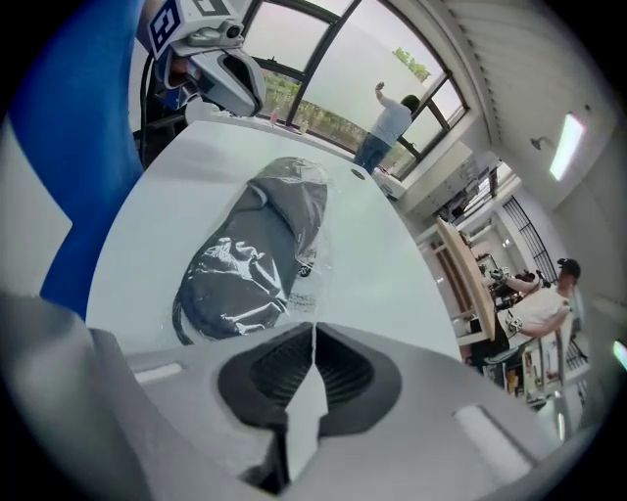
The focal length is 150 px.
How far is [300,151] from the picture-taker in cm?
36.1

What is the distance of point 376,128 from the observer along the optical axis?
5.009 ft

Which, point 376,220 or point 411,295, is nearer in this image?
point 411,295

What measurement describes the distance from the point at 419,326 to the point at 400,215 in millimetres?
3052

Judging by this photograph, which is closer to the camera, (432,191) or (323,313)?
(323,313)

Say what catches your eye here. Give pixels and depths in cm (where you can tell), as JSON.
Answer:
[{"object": "person", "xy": [392, 122], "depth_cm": 138.1}, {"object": "clear plastic bag", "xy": [306, 257]}]

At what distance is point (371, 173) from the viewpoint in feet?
6.937

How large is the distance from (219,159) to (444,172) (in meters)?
3.400

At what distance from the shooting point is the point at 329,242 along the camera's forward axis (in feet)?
0.726

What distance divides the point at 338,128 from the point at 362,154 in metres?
0.565

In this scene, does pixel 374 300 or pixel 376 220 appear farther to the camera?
pixel 376 220

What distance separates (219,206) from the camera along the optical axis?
6.57 inches

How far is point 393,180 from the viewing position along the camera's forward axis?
8.080 feet

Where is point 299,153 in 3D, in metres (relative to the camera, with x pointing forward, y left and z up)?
(0.351, 0.042, 0.264)

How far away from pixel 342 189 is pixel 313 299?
0.906ft

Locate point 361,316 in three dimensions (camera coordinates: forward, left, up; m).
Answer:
(0.177, -0.059, -0.084)

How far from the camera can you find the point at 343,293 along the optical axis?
185 millimetres

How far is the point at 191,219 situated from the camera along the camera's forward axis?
0.461 feet
